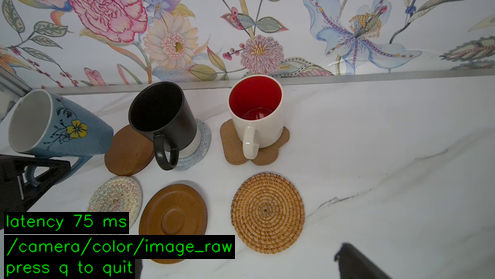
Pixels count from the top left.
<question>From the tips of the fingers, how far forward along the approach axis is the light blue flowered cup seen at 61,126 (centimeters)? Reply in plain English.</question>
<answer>Around 17.4 centimetres forward.</answer>
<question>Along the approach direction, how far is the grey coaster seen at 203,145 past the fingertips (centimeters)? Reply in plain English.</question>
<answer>About 26.8 centimetres.</answer>
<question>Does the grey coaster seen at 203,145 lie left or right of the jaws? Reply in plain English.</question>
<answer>From what I can see, left.</answer>
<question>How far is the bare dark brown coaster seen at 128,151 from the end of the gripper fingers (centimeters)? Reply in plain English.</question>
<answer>Roughly 36.4 centimetres.</answer>
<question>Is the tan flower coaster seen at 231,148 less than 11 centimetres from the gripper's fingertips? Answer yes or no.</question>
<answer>No.</answer>
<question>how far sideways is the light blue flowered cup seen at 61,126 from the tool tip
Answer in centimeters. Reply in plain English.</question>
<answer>For the light blue flowered cup seen at 61,126: 22.9 centimetres left.</answer>
